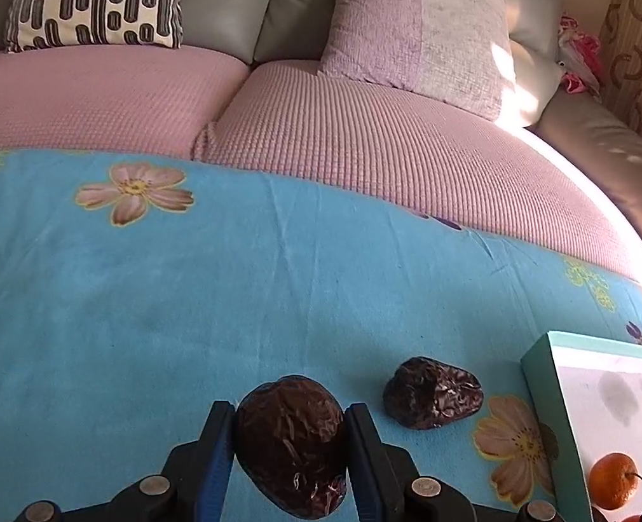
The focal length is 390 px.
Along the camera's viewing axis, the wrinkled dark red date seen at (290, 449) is 9.7 cm out.
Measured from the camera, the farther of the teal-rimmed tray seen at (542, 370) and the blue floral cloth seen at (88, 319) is the teal-rimmed tray.
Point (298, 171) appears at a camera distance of 36.9 cm.
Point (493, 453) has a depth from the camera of 18.1 cm.
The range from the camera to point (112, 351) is 16.7 cm.
